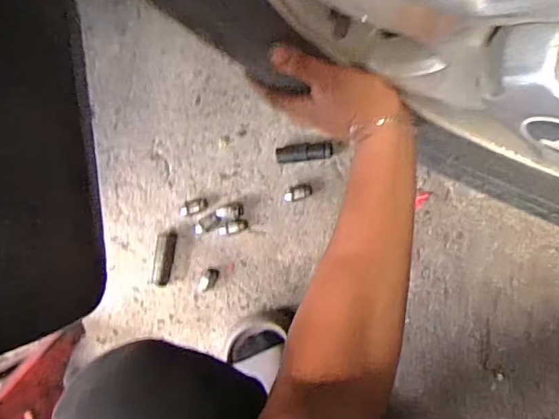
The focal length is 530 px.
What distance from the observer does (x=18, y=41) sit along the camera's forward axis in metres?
0.379

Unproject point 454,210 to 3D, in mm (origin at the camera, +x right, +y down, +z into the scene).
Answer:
(238, 1, 706)

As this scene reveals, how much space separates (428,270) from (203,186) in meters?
0.344

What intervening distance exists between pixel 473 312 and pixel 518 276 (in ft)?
0.255

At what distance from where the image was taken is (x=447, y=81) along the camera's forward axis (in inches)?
14.34

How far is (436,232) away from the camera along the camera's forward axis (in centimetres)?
71.4

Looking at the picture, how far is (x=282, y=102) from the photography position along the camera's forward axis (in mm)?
509

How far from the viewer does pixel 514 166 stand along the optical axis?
505mm

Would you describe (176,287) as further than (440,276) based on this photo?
Yes

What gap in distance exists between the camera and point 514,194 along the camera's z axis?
1.748ft

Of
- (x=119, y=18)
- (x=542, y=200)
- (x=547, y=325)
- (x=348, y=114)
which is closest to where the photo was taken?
(x=348, y=114)

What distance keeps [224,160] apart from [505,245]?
41.1 centimetres

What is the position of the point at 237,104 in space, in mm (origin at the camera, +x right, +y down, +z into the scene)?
(-60, -151, 763)

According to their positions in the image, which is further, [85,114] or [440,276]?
[440,276]

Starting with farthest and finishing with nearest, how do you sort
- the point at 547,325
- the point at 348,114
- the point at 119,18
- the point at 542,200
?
the point at 119,18 > the point at 547,325 > the point at 542,200 > the point at 348,114

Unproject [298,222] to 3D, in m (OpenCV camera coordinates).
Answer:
(0.028, 0.019, 0.756)

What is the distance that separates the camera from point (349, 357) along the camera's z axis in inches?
15.38

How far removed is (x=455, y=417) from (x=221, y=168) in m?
0.482

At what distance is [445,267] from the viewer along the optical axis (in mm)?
713

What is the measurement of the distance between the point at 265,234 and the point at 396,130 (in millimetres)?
362

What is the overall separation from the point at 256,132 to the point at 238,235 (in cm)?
15.0

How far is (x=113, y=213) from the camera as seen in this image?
815 mm
